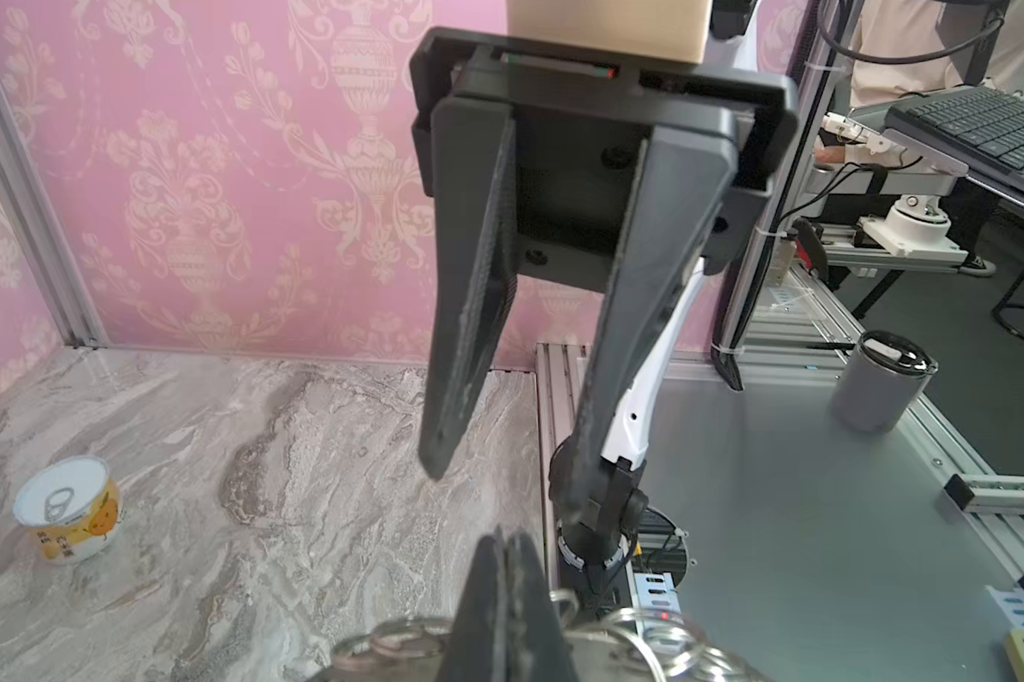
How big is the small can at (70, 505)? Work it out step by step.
Actual size ~ 9.5 cm
Edges: (46, 468), (99, 550)
Apparent size = sqrt((99 - 46)**2 + (550 - 468)**2) = 98 px
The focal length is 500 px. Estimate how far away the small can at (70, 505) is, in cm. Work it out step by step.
Depth = focal length * actual size / apparent size = 500 * 9.5 / 98 = 48.5 cm
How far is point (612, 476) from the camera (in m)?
0.43
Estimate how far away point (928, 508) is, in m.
0.60
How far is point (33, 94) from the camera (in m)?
0.64
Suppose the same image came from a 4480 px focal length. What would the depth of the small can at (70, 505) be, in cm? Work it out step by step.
Depth = focal length * actual size / apparent size = 4480 * 9.5 / 98 = 434.3 cm
